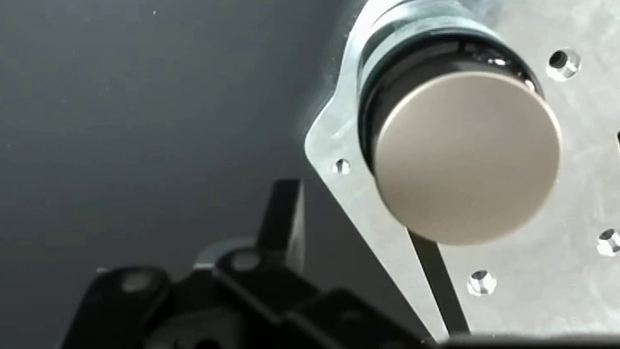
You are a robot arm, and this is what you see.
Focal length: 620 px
the vial @ 461,139 camera range	17 cm
the point at 15,170 camera range	34 cm
the point at 237,204 camera range	34 cm
the point at 66,255 camera range	36 cm
the point at 471,127 camera range	17 cm
